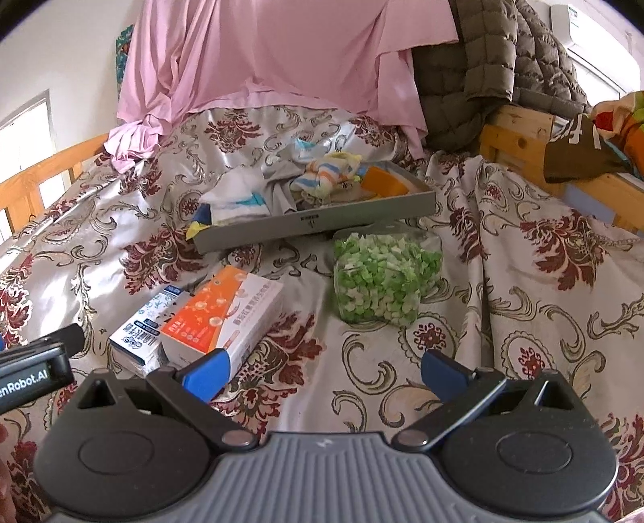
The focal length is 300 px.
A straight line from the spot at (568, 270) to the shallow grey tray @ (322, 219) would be thirty-four centimetres long.
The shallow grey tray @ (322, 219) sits forty centimetres from the camera.
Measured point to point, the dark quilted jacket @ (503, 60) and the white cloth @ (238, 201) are sixty-nine centimetres apart.
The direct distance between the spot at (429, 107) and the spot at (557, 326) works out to seventy-one centimetres.
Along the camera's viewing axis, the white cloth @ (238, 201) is forty-three centimetres out.
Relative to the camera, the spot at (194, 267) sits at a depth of forty-two centimetres.
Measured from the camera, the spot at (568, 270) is twenty-eight centimetres away.
